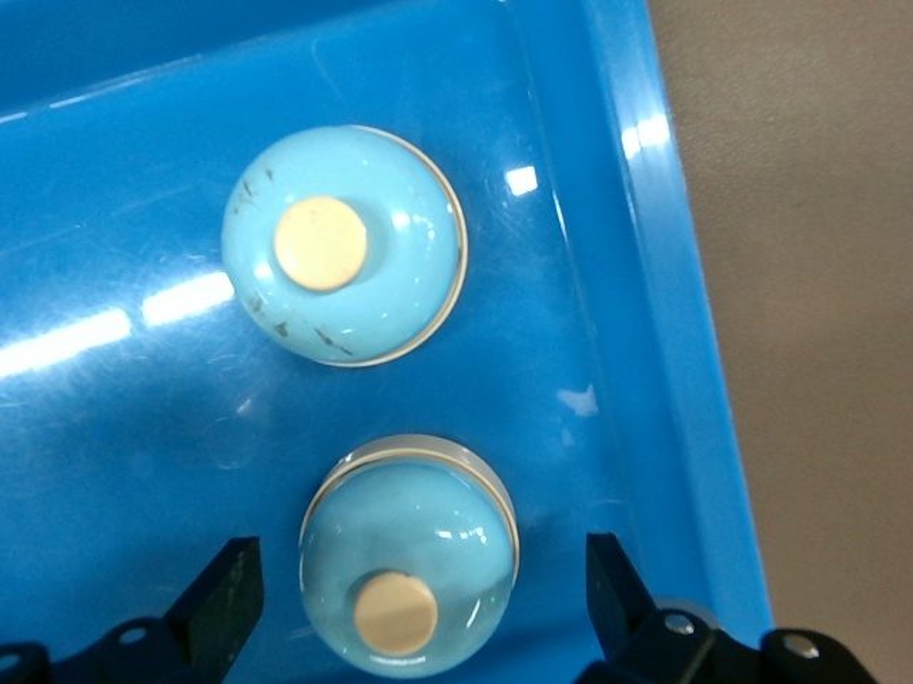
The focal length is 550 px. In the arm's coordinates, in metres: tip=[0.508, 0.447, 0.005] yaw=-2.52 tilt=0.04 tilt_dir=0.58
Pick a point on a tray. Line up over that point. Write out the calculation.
Tray: pixel (166, 435)
Where the gripper would land: (423, 544)
Offset right in the image ~ -0.078 m
Offset up in the image ~ 0.031 m
Image right, in the arm's axes = (cos(yaw), sin(yaw)) = (cos(-2.52), sin(-2.52)) = (-0.813, -0.582)
Image up, in the arm's axes = (-sin(yaw), cos(yaw)) = (0.582, -0.813)
Move = offset right * image right + offset up * image up = -0.078 * (-0.813, -0.582) + 0.031 * (0.582, -0.813) = (0.081, 0.020) m
Goal = tip + move = (0.508, 0.447) + (0.081, 0.020) = (0.589, 0.467) m
Distance to move = sqrt(0.081**2 + 0.020**2) = 0.083 m
Lined up before moving (within 0.02 m)? 0.083 >= 0.02, so no
